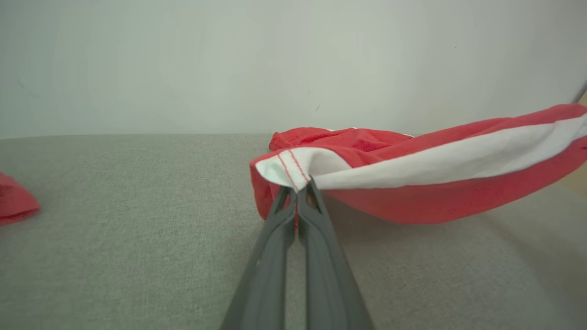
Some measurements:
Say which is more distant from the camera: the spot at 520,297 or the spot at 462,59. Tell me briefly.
It's the spot at 462,59.
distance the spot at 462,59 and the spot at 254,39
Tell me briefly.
I get 61.2 cm.
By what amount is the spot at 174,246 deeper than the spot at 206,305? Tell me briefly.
My estimate is 2.9 cm.
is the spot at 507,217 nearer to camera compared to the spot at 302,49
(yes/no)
Yes
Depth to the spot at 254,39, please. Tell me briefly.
Its depth is about 44.7 cm.
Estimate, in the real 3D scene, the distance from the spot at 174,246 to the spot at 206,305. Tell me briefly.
roughly 5.2 cm
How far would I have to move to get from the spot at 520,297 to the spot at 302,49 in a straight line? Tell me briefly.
I get 50.6 cm.
